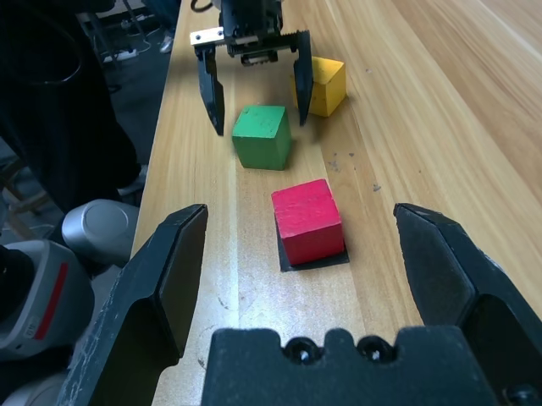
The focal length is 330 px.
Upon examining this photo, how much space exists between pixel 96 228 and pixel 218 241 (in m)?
0.275

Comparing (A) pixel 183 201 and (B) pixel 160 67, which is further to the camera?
(B) pixel 160 67

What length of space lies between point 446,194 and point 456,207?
0.014 meters

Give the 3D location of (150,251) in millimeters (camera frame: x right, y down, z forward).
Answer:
(-33, 14, 94)

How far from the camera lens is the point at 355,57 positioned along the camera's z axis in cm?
38.8

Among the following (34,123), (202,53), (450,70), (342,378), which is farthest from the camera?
(34,123)

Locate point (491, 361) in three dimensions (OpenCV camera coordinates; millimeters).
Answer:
(51, 36, 76)

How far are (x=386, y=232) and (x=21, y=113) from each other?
0.734 meters

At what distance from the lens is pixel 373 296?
0.720 feet

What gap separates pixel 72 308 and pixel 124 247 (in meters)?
0.106

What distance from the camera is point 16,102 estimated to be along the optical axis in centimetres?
63.9

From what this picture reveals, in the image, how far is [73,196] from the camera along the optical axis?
81.7 centimetres

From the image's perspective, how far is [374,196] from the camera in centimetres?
26.7

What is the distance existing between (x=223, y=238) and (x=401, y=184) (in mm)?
150

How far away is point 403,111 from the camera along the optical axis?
319 millimetres

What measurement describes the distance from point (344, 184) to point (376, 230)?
0.166 ft

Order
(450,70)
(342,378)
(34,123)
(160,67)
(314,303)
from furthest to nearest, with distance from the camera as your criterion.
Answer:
1. (160,67)
2. (34,123)
3. (450,70)
4. (314,303)
5. (342,378)

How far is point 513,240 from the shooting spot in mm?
222

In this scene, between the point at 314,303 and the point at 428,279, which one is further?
the point at 314,303

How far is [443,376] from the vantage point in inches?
2.12

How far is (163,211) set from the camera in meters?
0.301

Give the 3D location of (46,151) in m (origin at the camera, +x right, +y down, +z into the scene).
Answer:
(-0.488, -0.113, 0.731)

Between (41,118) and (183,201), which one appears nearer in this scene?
(183,201)
